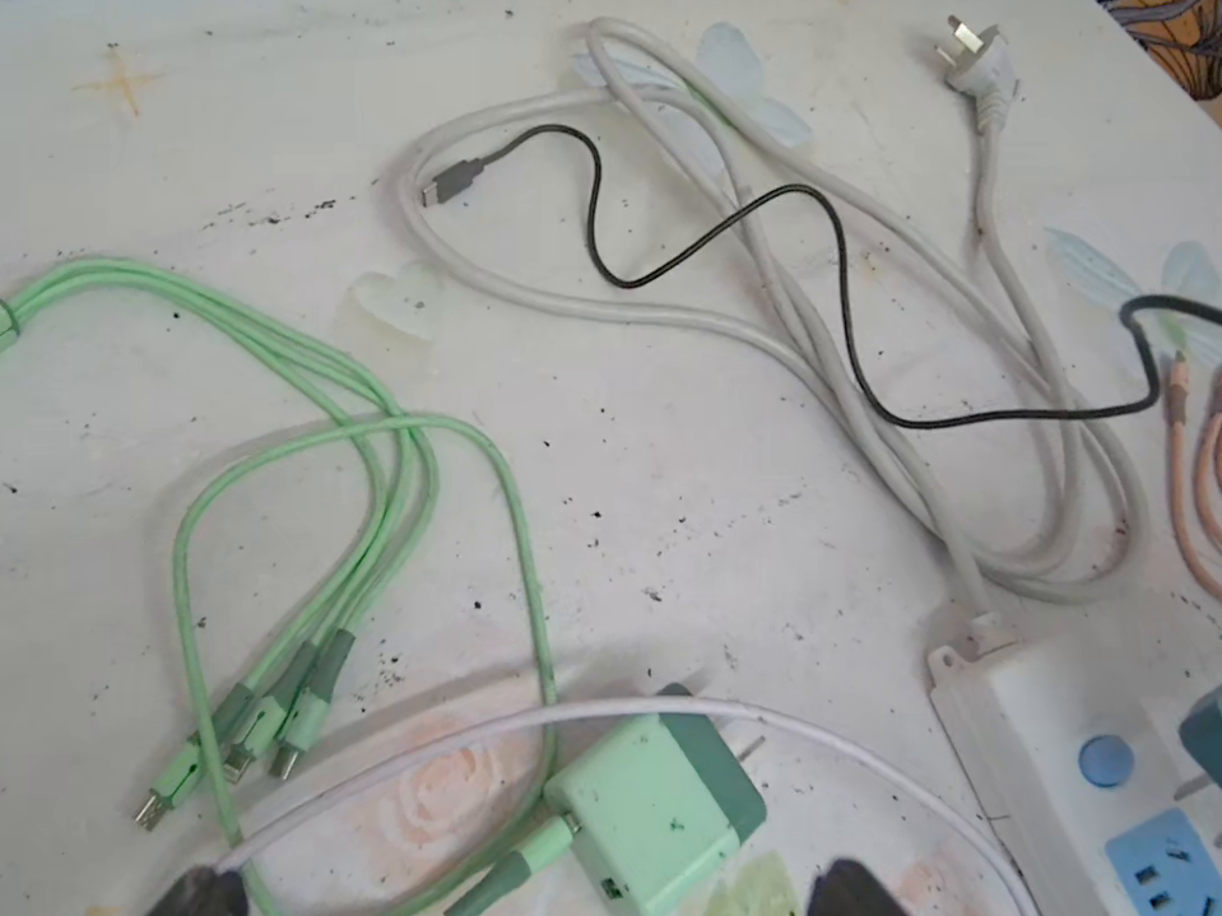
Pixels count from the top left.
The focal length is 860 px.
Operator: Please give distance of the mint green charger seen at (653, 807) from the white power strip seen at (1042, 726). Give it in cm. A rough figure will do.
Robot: Around 13 cm, point to point.
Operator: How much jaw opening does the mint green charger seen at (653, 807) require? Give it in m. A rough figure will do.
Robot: About 0.05 m.
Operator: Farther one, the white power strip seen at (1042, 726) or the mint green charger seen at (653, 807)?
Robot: It's the white power strip.
